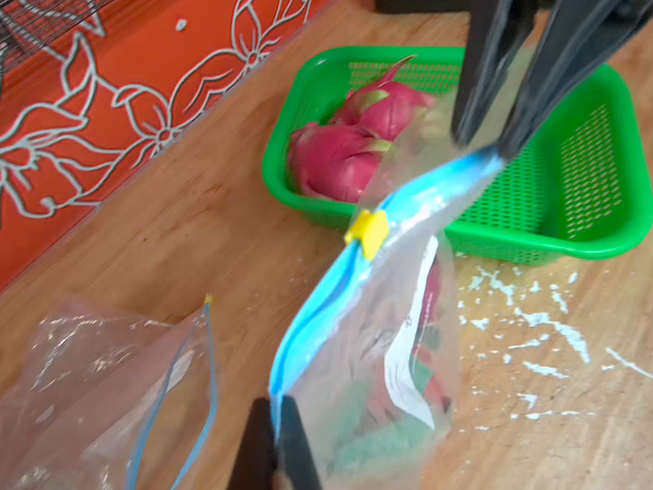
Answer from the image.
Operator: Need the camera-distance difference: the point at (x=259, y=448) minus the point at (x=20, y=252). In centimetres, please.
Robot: approximately -39.1 cm
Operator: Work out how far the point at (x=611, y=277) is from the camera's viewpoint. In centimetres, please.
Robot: approximately 43.6 cm
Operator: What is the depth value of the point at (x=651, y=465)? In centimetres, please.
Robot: approximately 36.2 cm
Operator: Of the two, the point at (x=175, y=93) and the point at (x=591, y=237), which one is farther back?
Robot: the point at (x=175, y=93)
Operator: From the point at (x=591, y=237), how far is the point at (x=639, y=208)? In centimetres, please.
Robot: approximately 4.8 cm
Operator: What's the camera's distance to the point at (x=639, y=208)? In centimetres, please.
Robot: approximately 36.2 cm
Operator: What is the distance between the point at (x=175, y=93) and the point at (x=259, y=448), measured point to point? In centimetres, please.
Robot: approximately 60.4 cm
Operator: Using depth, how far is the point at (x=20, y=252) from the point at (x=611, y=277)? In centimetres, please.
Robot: approximately 75.6 cm
